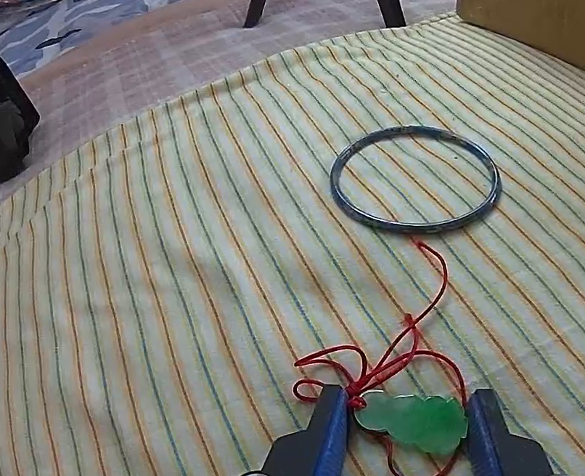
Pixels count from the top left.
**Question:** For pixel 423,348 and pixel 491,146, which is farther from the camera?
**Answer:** Pixel 491,146.

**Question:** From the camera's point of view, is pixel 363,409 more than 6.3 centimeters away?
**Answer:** Yes.

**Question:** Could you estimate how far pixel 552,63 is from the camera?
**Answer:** Around 23.7 centimeters.

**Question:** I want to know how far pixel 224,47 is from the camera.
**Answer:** Around 31.0 centimeters.

